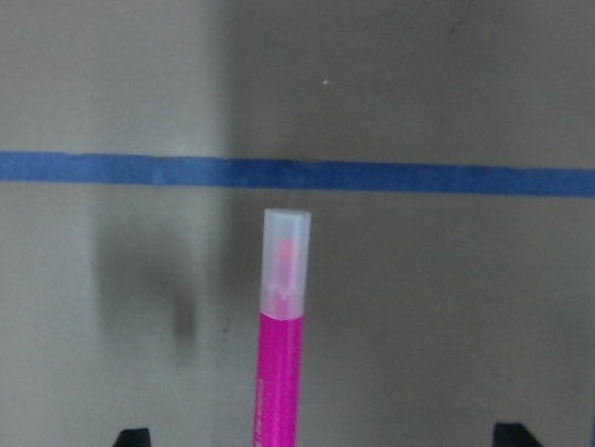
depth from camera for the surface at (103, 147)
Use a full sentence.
From the look of it, the surface at (103, 147) is 18.8 centimeters from the camera.
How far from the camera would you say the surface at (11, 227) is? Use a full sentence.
The distance between the lens and the surface at (11, 227) is 18.9 centimeters.
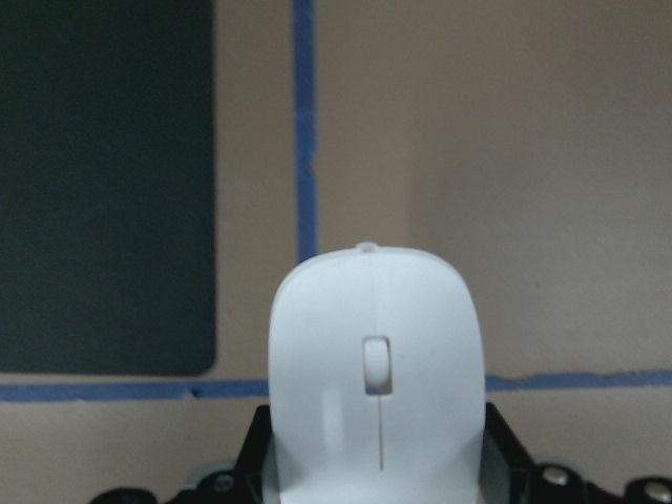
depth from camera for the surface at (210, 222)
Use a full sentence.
From the look of it, the surface at (210, 222) is 23.6 centimeters from the camera.
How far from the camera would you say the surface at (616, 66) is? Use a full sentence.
The distance between the lens and the surface at (616, 66) is 24.3 centimeters.
